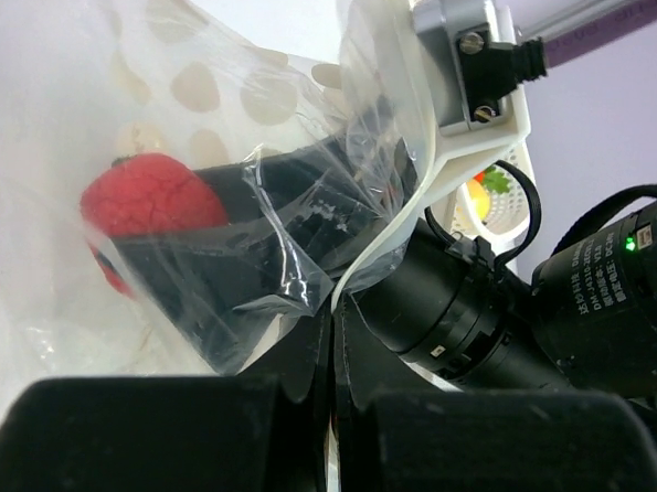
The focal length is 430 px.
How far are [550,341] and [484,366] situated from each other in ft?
0.096

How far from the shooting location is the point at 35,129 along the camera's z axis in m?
0.274

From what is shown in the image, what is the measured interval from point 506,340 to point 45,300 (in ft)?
0.864

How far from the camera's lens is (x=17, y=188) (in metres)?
0.263

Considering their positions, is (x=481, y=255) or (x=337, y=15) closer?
(x=481, y=255)

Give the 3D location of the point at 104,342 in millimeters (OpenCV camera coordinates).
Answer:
(-145, 63, 277)

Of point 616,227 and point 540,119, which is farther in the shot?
point 540,119

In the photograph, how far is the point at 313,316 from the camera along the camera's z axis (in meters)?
0.121

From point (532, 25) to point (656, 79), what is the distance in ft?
0.811

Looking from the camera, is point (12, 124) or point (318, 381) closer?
point (318, 381)

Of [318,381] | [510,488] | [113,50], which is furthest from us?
[113,50]

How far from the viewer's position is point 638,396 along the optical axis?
0.135 metres

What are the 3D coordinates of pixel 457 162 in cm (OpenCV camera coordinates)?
(4.0, -2.6, 13.3)

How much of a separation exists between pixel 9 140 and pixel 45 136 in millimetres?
20

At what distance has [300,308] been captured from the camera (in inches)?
5.20

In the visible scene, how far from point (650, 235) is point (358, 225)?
0.082 metres

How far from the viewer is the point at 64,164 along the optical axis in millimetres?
283

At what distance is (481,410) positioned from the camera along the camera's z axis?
33 millimetres

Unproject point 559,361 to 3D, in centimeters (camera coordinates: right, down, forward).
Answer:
(7.9, 3.9, 14.6)

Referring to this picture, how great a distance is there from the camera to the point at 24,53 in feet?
0.909

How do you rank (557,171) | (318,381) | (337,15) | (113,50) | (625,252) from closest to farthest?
(318,381) < (625,252) < (113,50) < (337,15) < (557,171)

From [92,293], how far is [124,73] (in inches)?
6.53

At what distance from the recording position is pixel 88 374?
0.272 metres
